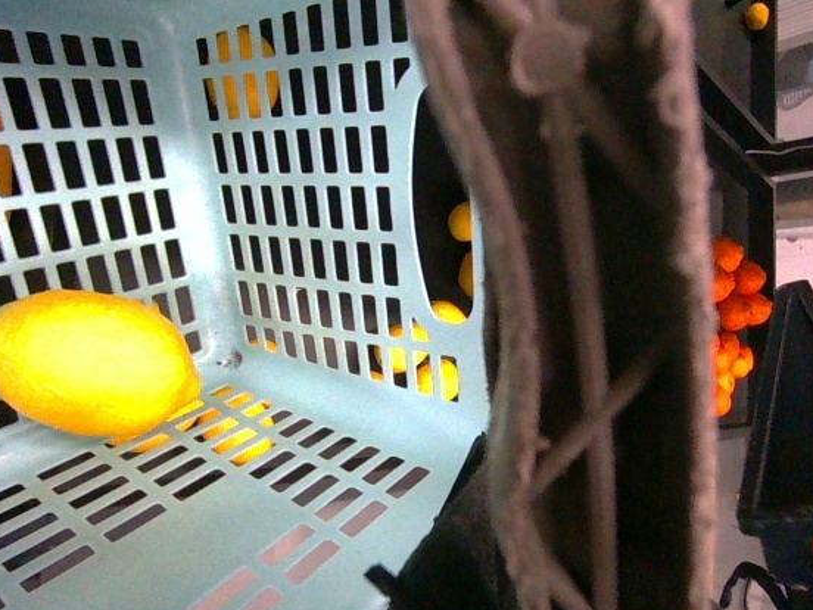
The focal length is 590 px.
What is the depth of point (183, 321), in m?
0.33
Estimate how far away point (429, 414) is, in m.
0.30
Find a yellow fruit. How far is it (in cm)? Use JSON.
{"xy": [423, 377], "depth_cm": 29.8}
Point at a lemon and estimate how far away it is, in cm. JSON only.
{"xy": [89, 363], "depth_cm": 24.9}
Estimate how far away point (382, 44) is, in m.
0.25
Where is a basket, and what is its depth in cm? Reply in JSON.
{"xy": [206, 171], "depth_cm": 31.5}
